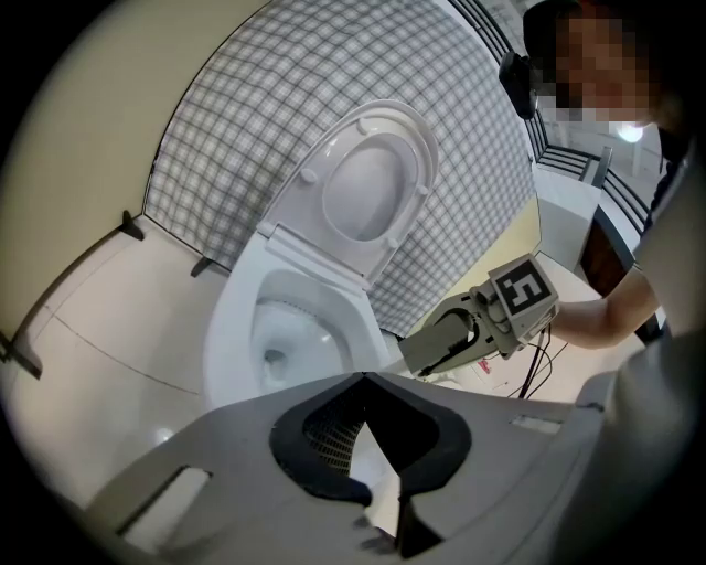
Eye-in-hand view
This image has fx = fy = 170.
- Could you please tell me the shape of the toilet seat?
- The toilet seat is an oval ring.
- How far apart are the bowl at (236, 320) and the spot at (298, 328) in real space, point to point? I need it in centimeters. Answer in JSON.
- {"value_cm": 28.8}
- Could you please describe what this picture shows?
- A fisheye view shows a white toilet with its lid raised in front of a checked panel, with a gripper at the bottom, another gripper device bearing a black-and-white marker, and a person with a blurred face at the right.
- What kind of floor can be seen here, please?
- The floor is covered in pale, shiny tiles.
